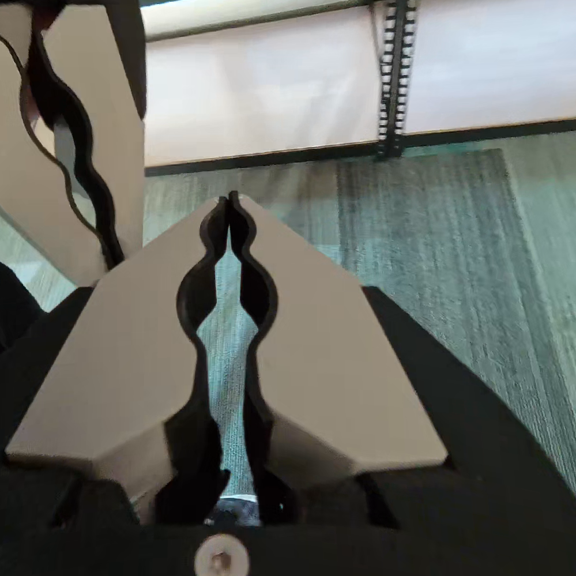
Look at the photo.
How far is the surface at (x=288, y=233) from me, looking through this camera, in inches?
4.4
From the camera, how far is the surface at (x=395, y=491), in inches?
2.6
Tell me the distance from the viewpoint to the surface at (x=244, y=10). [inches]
62.4
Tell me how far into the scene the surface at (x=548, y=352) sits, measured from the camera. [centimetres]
115.5
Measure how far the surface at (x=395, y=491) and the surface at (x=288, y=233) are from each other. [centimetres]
6.3
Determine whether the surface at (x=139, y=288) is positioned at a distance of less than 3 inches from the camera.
no
